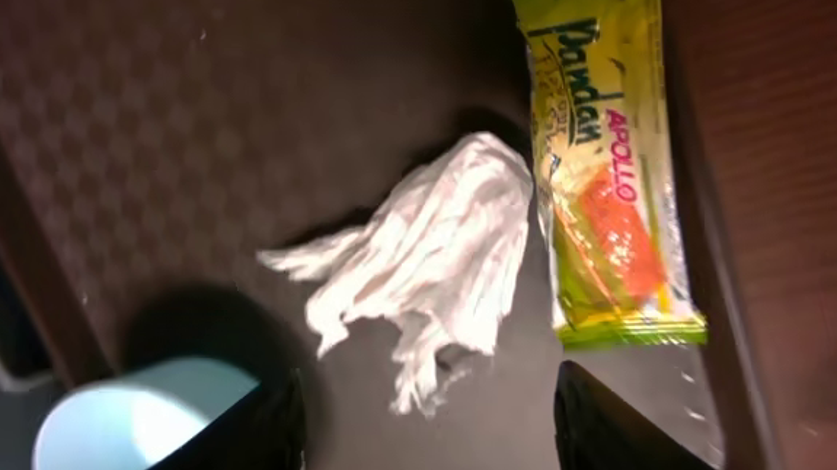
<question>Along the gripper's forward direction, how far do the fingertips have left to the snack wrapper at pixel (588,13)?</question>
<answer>Approx. 9.4cm.</answer>
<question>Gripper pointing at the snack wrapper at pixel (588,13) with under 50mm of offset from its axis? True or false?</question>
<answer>False.</answer>
